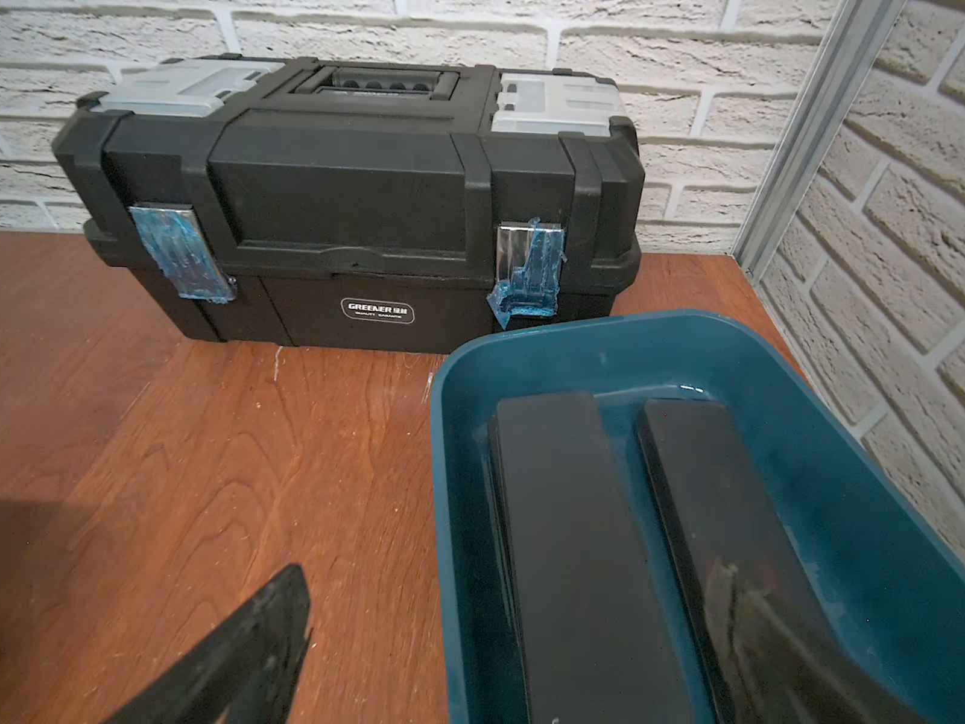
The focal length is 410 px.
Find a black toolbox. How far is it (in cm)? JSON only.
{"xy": [347, 200], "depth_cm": 25.9}
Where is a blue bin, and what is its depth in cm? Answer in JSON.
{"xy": [893, 563], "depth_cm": 22.8}
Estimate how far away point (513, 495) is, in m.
0.251
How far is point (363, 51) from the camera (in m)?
0.390
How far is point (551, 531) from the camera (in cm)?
24.1
